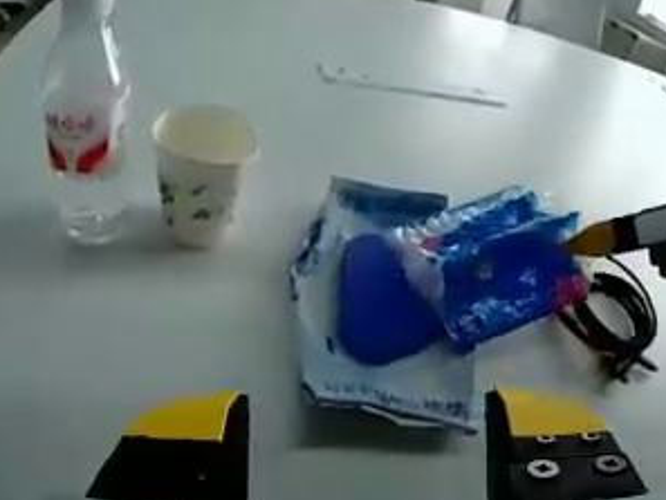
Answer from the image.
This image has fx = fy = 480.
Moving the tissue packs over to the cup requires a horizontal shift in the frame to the left.
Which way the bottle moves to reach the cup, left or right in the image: right.
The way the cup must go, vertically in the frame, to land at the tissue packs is down.
